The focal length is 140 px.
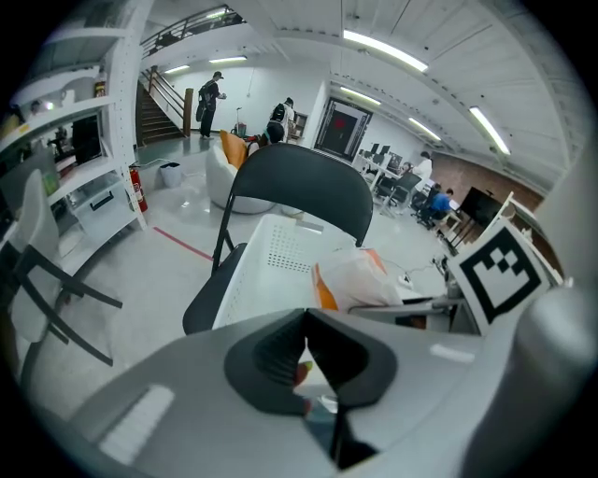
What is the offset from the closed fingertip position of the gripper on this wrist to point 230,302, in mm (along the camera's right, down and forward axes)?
(-119, 45, 79)

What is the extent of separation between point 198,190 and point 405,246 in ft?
9.55

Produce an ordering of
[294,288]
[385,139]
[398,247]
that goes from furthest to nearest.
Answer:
[385,139]
[398,247]
[294,288]

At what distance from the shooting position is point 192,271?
2.462 ft

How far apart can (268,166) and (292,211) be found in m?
1.06

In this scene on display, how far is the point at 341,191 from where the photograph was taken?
1.281 ft

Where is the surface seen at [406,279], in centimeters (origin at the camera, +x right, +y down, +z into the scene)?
(105.7, 42.3, 121.7)

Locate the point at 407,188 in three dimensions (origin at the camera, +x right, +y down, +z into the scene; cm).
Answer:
(192.7, -92.7, 216.5)

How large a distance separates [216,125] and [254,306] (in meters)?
5.12

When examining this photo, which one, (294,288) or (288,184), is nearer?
(288,184)

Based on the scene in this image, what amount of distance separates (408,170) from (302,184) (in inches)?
144.60

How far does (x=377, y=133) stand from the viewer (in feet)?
12.61

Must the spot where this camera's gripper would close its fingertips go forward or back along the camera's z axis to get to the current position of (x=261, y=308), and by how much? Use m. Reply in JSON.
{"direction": "forward", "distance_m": 0.256}

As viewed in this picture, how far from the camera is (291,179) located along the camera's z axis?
1.275 feet

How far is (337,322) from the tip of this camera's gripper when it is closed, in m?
0.04

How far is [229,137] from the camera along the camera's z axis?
3.601 ft

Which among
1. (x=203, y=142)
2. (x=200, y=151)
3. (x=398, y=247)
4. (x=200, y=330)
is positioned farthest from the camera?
(x=203, y=142)

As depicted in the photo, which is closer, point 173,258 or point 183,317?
point 183,317

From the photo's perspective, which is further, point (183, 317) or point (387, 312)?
point (183, 317)

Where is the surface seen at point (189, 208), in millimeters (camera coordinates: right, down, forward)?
(-1108, -289, 1135)

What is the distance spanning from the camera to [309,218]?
1577mm

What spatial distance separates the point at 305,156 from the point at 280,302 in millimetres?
438

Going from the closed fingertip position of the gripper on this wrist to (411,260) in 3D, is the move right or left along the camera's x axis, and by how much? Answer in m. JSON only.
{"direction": "right", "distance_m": 1.457}

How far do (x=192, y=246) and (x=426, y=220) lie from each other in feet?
16.15

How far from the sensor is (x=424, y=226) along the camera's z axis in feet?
10.18

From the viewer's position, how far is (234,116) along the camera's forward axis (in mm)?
2959

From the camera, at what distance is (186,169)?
164.2 cm
